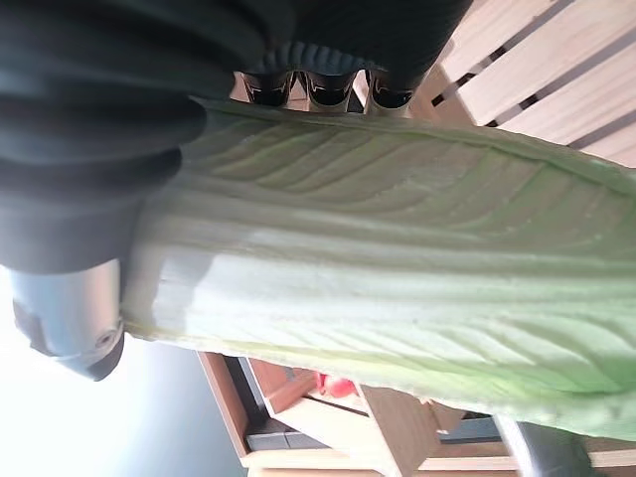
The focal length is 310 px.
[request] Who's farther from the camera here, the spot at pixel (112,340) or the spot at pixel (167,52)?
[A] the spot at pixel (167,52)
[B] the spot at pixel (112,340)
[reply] B
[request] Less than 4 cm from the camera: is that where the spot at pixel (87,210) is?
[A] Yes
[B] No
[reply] B
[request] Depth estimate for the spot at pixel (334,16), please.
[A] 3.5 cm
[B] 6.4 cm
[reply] B
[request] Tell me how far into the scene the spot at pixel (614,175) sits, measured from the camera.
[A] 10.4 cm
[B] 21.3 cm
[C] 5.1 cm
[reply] A
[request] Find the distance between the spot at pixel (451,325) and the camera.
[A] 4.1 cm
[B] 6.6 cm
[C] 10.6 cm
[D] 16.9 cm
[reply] C
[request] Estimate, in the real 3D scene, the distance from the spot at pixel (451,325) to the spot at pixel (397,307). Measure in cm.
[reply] 1.9 cm.
